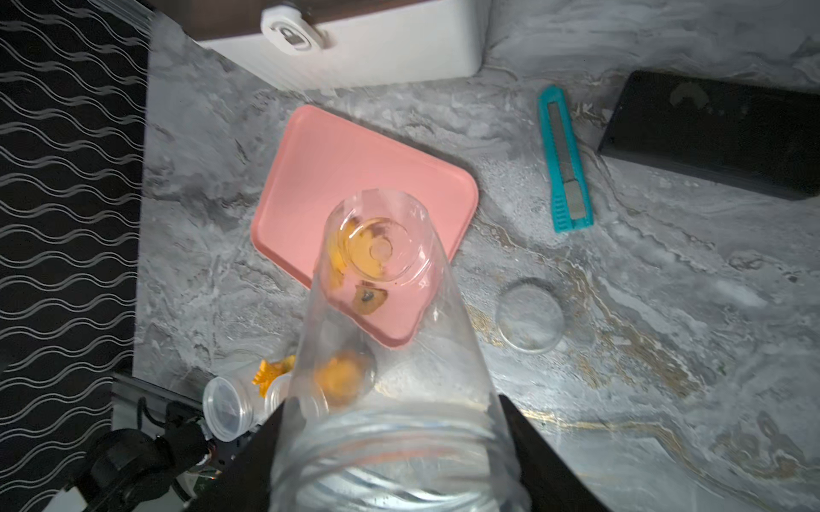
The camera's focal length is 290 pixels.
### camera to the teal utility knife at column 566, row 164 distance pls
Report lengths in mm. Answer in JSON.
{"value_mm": 290}

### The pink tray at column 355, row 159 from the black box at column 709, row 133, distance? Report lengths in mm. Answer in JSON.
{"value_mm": 354}

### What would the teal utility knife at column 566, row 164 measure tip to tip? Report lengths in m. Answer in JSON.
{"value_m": 0.143}

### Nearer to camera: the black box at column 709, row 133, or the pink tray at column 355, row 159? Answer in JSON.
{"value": "black box"}

